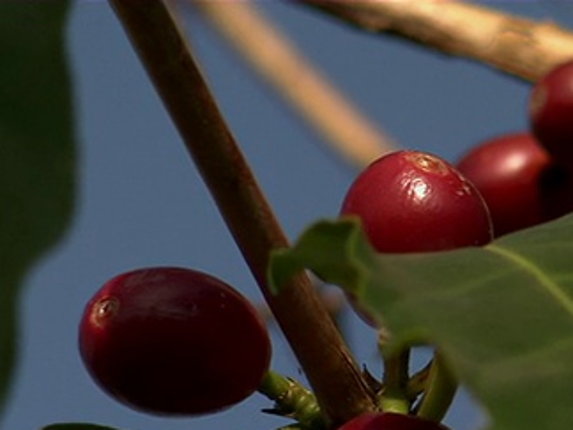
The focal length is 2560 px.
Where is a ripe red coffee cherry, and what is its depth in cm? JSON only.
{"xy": [174, 342], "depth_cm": 20.6}
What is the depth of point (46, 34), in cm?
17.1
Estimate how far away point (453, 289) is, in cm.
17.6
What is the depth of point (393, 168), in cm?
20.7
